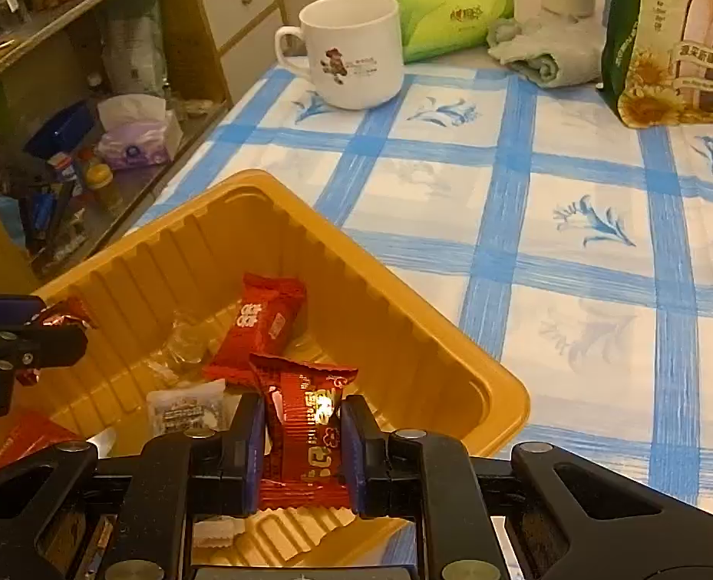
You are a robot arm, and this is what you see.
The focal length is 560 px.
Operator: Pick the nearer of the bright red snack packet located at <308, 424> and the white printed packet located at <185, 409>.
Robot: The bright red snack packet.
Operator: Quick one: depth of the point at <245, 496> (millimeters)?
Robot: 89 mm.
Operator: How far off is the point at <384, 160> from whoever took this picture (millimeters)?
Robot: 425 mm.
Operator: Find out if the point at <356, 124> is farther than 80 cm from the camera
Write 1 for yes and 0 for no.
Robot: 0
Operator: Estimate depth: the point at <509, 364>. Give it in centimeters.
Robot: 30 cm.
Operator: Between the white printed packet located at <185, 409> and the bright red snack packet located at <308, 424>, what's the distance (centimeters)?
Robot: 16 cm.
